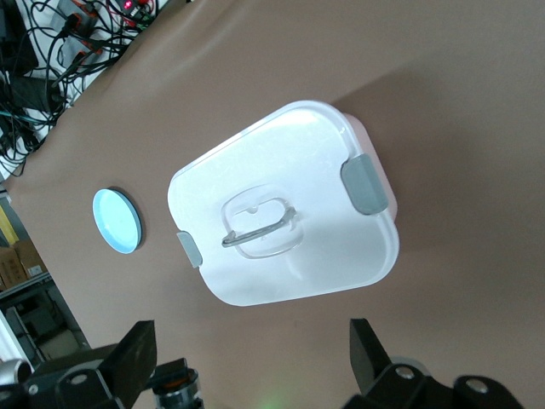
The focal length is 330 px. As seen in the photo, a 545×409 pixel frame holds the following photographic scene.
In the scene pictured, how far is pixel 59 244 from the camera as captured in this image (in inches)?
45.75

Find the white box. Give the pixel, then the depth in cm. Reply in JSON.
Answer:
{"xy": [315, 163], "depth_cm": 38.3}

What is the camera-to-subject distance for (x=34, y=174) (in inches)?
42.92

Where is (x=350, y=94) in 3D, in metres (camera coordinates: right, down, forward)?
(0.113, -0.166, 0.488)

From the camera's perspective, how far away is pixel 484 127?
1.366ft

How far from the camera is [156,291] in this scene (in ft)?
3.06

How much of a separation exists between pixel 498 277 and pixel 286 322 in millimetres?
408

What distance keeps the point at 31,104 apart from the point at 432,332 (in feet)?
3.68

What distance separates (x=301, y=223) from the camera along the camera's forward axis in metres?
0.42

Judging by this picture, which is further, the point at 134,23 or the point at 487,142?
the point at 134,23

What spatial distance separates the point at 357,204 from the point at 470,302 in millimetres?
279

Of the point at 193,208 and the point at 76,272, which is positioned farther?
the point at 76,272

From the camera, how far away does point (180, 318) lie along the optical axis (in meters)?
0.91

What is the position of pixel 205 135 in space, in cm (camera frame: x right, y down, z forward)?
(-13.7, -13.9, 65.5)

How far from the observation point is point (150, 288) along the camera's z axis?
941 mm

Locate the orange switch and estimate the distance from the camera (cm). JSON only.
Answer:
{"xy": [176, 384], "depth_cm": 22.7}

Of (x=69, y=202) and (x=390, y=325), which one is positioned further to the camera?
(x=69, y=202)

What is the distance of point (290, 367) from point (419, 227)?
454 mm

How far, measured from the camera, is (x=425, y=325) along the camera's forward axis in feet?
1.78
